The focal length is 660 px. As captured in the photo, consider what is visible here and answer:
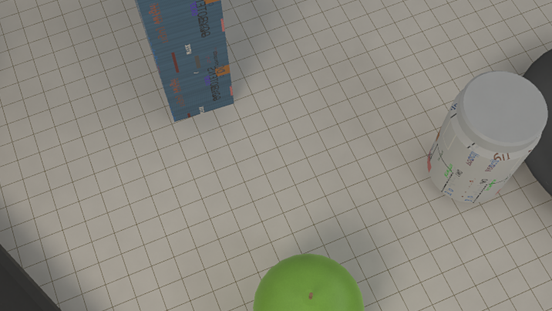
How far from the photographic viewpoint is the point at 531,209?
1.851 feet

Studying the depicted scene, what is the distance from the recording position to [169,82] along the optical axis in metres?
0.543

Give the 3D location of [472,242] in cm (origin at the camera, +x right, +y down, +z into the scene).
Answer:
(16.5, 7.3, 55.2)

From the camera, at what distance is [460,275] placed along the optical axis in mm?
540

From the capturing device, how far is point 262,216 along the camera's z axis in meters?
0.563

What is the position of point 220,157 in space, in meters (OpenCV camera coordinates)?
(-0.050, 0.001, 0.587)

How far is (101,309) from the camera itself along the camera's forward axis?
53.0cm

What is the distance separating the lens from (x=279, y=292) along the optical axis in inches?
18.25

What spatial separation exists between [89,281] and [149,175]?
4.07 inches

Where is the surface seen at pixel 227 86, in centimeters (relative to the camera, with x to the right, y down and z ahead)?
(-4.3, -6.0, 57.9)

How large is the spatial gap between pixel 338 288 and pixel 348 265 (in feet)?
0.269

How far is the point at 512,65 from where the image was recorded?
24.63 inches

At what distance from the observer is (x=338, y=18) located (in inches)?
25.58

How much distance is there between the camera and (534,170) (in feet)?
1.827

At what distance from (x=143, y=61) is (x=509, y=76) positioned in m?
0.332
